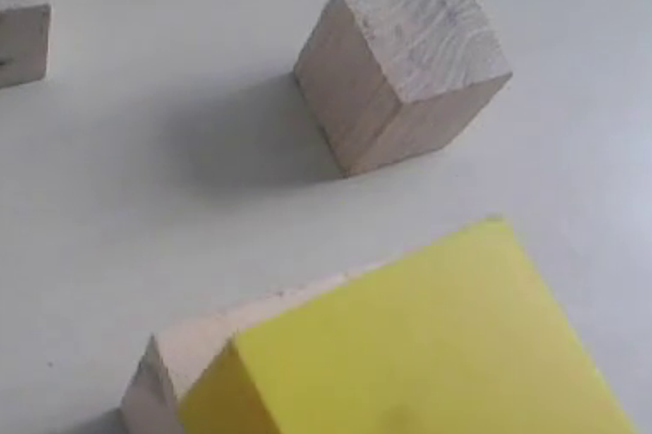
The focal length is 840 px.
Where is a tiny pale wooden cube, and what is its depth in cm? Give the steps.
Location: (400, 64)
Opposite edges: (311, 109), (486, 17)
Apparent size = √((486 − 311)² + (109 − 17)²) = 198 px
Actual size ≈ 6.9 cm
Depth = focal length × actual size ÷ apparent size = 840 × 6.9 ÷ 198 = 29.3 cm
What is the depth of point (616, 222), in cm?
34.9
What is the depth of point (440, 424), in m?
0.146
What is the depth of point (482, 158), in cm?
34.3
